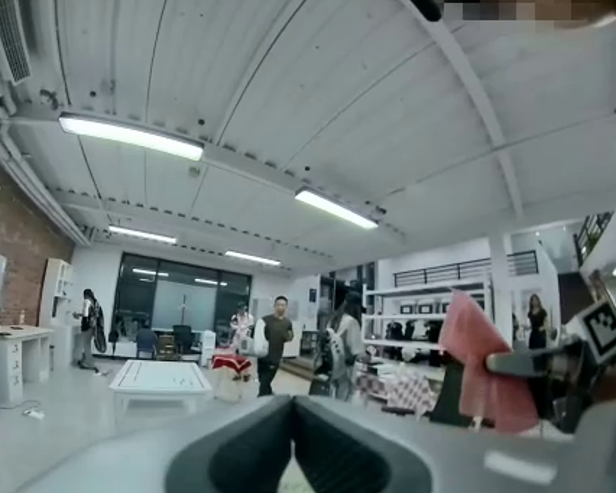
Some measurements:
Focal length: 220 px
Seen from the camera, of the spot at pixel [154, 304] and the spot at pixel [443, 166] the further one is the spot at pixel [154, 304].
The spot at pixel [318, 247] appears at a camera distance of 4.77 meters.
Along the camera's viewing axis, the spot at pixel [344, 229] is 3.81 meters out.
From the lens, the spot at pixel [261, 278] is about 5.11 meters away.
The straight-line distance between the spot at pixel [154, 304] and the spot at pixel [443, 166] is 5.48 meters.
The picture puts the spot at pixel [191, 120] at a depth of 1.74 meters.
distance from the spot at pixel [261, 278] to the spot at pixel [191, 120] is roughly 3.88 meters
